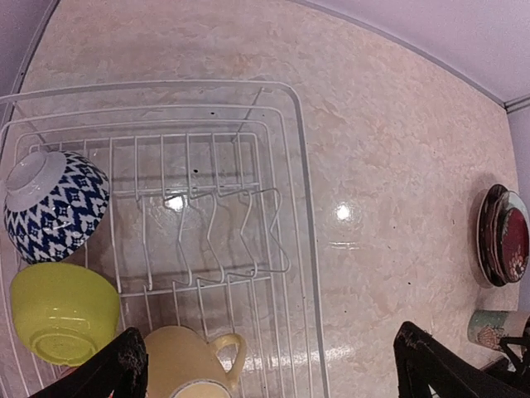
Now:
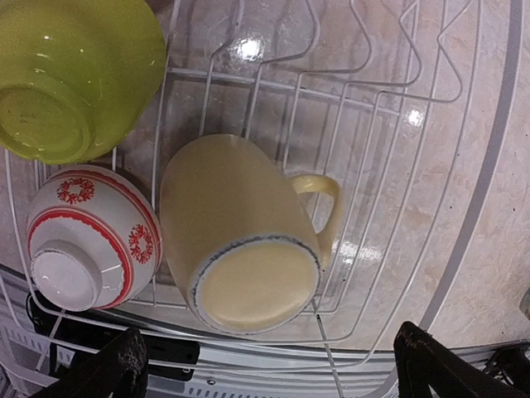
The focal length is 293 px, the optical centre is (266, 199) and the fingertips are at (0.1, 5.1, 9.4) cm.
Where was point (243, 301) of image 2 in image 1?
out of view
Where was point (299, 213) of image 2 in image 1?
[214, 365]
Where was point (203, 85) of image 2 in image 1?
[143, 298]
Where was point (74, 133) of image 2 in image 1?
[85, 349]
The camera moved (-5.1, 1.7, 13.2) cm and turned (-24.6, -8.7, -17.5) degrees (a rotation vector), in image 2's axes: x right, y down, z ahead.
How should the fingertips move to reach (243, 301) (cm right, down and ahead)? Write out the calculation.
In image 1: out of view, so can't triangulate
Depth ≈ 11.4 cm
Right of the camera = (x - centre x) * depth / focal length = (243 - 266) * 11.4 / 293 = -0.9 cm
Down from the camera = (y - centre y) * depth / focal length = (301 - 199) * 11.4 / 293 = 4.0 cm
From the fingertips = (right, down, depth) - fingertips = (-0.9, 4.0, 11.4) - (0.1, 5.1, 9.4) = (-1.0, -1.1, 2.0) cm
Between the fingers? no
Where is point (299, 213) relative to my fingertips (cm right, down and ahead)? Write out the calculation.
In image 1: (214, 365)
Lens distortion: too large to triangulate
Depth ≈ 12.5 cm
Right of the camera = (x - centre x) * depth / focal length = (299 - 266) * 12.5 / 293 = 1.4 cm
Down from the camera = (y - centre y) * depth / focal length = (213 - 199) * 12.5 / 293 = 0.6 cm
From the fingertips = (right, down, depth) - fingertips = (1.4, 0.6, 12.5) - (0.1, 5.1, 9.4) = (1.3, -4.5, 3.1) cm
Between the fingers? no
